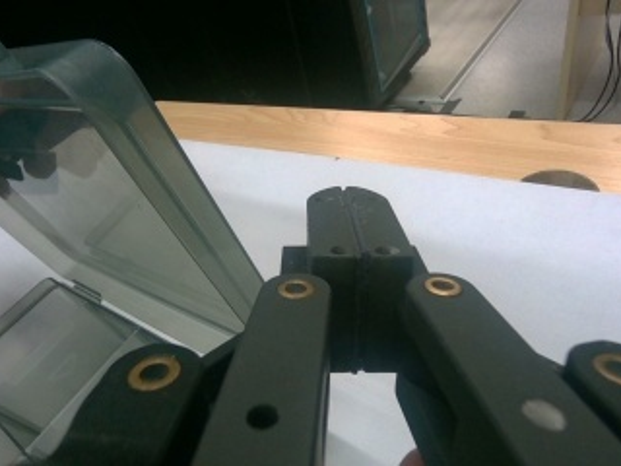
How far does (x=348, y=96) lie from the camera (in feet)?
4.735

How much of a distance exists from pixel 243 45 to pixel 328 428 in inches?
50.42

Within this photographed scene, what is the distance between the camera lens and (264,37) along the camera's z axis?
49.62 inches

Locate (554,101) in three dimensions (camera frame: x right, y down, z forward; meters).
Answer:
(0.855, -0.460, 1.464)

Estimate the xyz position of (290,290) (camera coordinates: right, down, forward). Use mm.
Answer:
(-4, 11, 78)

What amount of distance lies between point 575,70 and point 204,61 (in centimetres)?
116.5

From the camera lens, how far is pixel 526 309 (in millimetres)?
199

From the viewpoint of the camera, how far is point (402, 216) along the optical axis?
0.268 metres

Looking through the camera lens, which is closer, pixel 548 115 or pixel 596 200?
pixel 596 200

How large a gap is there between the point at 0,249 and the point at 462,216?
1.298 ft

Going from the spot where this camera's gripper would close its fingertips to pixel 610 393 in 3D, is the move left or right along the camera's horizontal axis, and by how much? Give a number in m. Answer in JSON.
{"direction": "right", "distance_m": 0.028}

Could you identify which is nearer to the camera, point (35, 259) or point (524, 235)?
point (524, 235)

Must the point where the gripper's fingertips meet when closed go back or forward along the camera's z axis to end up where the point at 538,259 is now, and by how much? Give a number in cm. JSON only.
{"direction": "forward", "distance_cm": 10.5}

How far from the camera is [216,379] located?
0.066 m

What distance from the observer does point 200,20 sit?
3.948ft

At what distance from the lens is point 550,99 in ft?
4.845

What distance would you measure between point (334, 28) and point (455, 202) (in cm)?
121.2

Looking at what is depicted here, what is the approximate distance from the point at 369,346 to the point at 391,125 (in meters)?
0.329

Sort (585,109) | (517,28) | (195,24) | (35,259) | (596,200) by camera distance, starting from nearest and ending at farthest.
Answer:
(596,200) < (35,259) < (195,24) < (585,109) < (517,28)

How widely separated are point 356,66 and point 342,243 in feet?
4.653

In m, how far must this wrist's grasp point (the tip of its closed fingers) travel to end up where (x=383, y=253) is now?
0.025

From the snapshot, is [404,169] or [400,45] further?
[400,45]

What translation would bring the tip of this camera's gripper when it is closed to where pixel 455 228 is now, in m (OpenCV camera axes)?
(0.076, -0.009, 0.137)

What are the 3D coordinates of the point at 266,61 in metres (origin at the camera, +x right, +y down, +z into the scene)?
(-0.135, -0.533, 1.308)

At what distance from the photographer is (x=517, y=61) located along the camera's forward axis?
1.732 meters

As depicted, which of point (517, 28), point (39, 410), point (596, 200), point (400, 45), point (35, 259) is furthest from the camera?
point (517, 28)

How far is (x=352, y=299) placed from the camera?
8.7 cm
